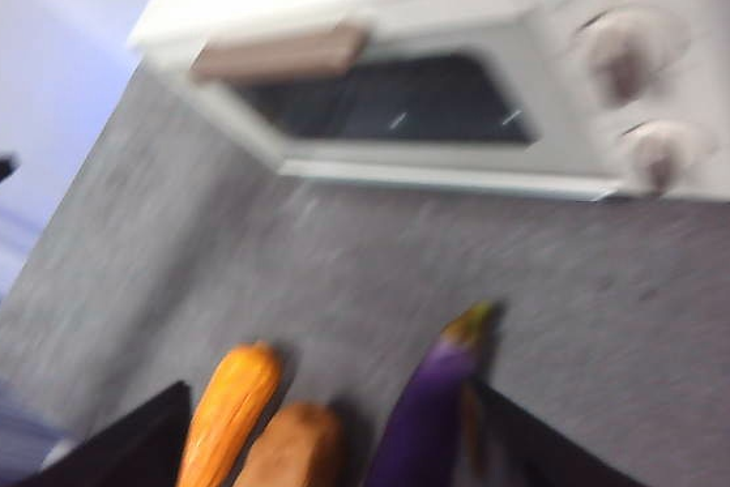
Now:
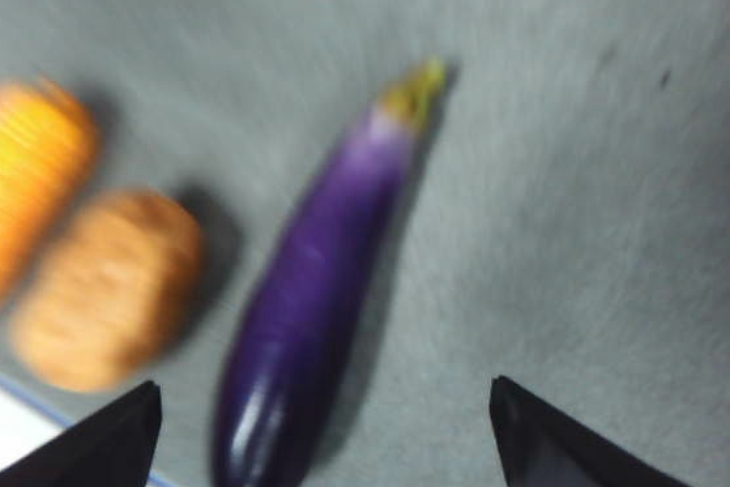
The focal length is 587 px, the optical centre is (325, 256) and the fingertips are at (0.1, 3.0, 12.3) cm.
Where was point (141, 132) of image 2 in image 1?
[307, 366]
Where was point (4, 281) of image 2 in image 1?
[226, 473]
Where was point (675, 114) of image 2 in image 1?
[659, 318]
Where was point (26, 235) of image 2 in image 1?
[240, 439]
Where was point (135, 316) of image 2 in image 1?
[299, 484]
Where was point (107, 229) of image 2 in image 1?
[284, 424]
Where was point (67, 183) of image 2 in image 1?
[264, 403]
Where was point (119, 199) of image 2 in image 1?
[291, 405]
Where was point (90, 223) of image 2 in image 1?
[276, 427]
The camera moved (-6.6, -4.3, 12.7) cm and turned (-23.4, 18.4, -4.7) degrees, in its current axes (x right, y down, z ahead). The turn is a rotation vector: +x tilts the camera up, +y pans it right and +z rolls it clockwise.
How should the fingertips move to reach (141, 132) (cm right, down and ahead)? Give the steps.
In image 1: (307, 366)
Lens distortion: small
Corrected for the turn = (307, 366) rotated by (23.4, -18.4, 4.7) degrees = (106, 110)
Parallax in x = 106 − 141 = -35 px
Pixels from centre = 106 − 325 = -219 px
Depth = (focal length × move right − pixels from centre × move ahead) ÷ parallax = (587 × (-6.6) − (-219) × 12.7) ÷ (-35) = (-3874.2 − (-2781.3)) ÷ (-35) = -1092.9 ÷ (-35) = 31.2 cm
Right of the camera = (x − centre x) × depth ÷ focal length = (141 − 325) × 31.2 ÷ 587 = -9.8 cm
Down from the camera = (y − centre y) × depth ÷ focal length = (132 − 256) × 31.2 ÷ 587 = -6.6 cm
From the fingertips = (right, down, depth) − fingertips = (-9.8, -6.6, 31.2) − (0.1, 3.0, 12.3) = (-9.9, -9.6, 18.9) cm
Would the fingertips close on that exact spot? no
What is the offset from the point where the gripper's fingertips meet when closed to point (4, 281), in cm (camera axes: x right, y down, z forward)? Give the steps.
In image 1: (226, 473)
Lens distortion: small
Corrected for the turn = (226, 473) rotated by (23.4, -18.4, 4.7) degrees = (16, 215)
Parallax in y = 215 − 281 = -66 px
Pixels from centre = 215 − 256 = -41 px
Depth = (focal length × move down − pixels from centre × move ahead) ÷ parallax = (587 × (-4.3) − (-41) × 12.7) ÷ (-66) = (-2524.1 − (-520.7)) ÷ (-66) = -2003.4 ÷ (-66) = 30.4 cm
Right of the camera ≈ -16.5 cm
Down from the camera ≈ 1.3 cm
From the fingertips = (right, down, depth) − fingertips = (-16.5, 1.3, 30.4) − (0.1, 3.0, 12.3) = (-16.6, -1.7, 18.1) cm
Would the fingertips close on that exact spot? no
